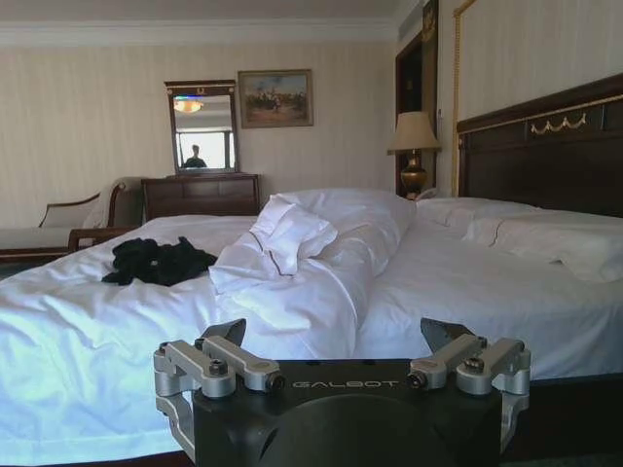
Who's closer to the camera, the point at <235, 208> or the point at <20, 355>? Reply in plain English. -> I'd say the point at <20, 355>.
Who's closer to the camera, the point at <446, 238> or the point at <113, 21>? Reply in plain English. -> I'd say the point at <446, 238>.
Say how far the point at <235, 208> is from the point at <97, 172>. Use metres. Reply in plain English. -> 1.67 meters or so.
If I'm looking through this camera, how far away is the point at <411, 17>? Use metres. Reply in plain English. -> Depth: 3.73 meters.
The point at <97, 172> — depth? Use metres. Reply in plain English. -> Around 4.23 meters.
